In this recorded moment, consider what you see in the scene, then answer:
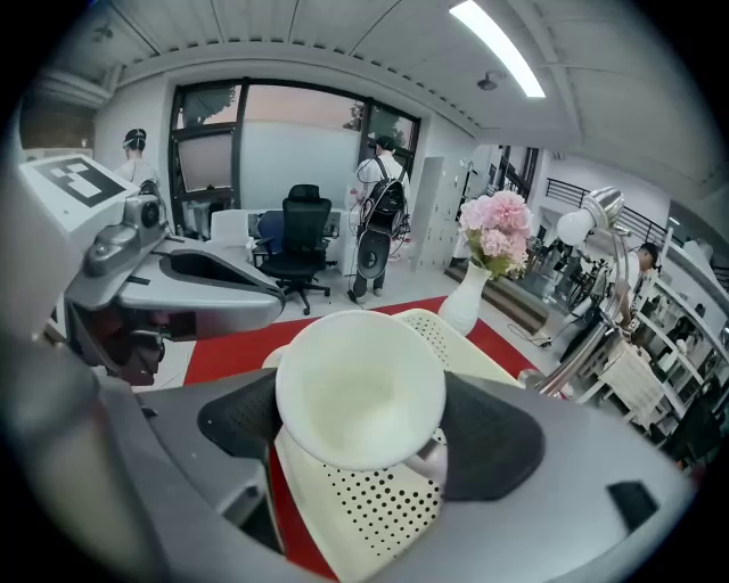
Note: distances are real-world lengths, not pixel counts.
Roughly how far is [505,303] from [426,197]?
1.967 m

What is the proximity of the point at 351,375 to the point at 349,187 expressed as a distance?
2.238 metres

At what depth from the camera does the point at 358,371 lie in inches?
3.22

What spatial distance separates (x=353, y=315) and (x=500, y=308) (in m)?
2.813

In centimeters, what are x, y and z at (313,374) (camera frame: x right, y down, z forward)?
(-2.3, 3.9, 7.4)

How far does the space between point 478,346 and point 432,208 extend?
243.7cm

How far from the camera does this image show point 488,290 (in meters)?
2.325

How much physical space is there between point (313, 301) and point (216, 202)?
199.5 cm

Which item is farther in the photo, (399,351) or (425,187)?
(425,187)

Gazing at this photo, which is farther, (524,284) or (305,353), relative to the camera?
(524,284)

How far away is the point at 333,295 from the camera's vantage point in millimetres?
1920

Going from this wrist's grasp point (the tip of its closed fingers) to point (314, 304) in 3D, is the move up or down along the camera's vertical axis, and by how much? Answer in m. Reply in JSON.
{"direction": "down", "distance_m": 0.096}

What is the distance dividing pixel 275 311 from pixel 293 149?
2.687 meters

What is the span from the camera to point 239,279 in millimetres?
111

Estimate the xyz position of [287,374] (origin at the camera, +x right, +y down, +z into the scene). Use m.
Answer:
(-0.033, 0.037, 0.067)

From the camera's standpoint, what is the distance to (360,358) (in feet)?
0.277

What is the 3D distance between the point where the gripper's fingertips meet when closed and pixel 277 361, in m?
0.099

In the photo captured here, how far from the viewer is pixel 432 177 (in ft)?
7.192

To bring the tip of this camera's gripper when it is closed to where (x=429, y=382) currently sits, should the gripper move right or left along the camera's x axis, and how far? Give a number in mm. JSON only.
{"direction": "right", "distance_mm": 37}

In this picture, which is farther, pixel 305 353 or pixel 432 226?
pixel 432 226

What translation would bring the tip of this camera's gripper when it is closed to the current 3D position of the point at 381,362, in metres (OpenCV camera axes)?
(0.015, -0.016, -0.023)

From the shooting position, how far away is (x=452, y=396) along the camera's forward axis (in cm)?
6.6

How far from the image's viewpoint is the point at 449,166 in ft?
6.644

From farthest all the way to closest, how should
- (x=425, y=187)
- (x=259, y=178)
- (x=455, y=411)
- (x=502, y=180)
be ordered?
(x=502, y=180), (x=425, y=187), (x=259, y=178), (x=455, y=411)

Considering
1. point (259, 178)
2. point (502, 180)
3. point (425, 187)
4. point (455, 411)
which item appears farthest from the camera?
point (502, 180)

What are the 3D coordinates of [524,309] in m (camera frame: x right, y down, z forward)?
(2.325, 0.276, 1.961)

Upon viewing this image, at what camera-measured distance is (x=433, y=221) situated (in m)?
2.409
